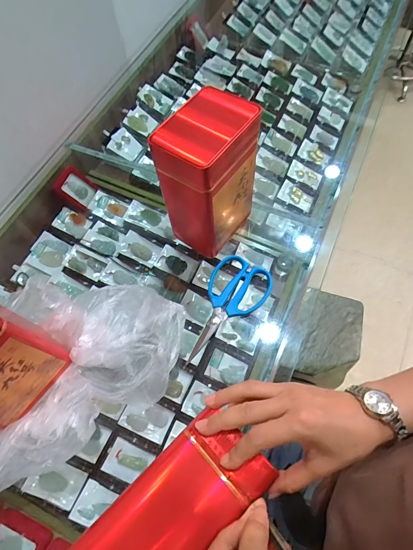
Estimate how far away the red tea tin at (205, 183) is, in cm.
47.8
